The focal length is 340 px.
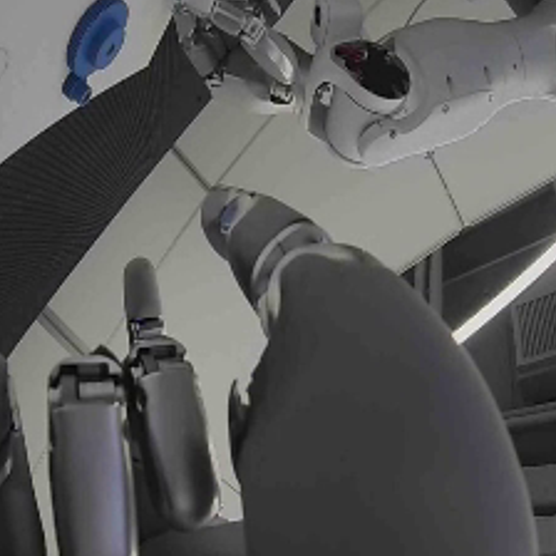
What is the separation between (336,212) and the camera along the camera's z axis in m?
1.504

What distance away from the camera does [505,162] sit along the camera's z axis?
141.0 cm

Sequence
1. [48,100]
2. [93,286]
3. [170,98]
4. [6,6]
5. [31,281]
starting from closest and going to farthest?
[6,6]
[48,100]
[31,281]
[170,98]
[93,286]

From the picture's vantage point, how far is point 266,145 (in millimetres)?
1394

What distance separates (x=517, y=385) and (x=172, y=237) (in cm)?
257.1

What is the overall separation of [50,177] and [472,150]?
5.384 feet

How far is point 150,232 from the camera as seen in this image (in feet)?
4.047

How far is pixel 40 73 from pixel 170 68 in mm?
349

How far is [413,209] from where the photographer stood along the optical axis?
4.923ft

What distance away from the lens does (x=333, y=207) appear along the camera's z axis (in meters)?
1.500

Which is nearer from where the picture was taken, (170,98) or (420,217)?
(170,98)

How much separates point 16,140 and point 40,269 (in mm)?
400

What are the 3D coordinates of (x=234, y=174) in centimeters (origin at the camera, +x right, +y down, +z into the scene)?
(-17.8, -35.3, 140.3)

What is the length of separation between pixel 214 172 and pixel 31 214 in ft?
3.502

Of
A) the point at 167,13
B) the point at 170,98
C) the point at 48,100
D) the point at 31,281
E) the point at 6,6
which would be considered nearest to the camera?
the point at 6,6

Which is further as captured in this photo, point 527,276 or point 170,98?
point 527,276

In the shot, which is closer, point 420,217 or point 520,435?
point 420,217

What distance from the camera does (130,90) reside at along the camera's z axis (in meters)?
0.419

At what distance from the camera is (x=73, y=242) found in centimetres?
65.1

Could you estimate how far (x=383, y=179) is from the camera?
57.92 inches

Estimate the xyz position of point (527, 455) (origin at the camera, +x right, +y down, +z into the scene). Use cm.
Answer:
(211.8, 108.1, 222.3)

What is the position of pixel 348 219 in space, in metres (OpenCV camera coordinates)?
(0.321, -0.213, 1.510)

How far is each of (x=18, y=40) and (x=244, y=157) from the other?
1.287m
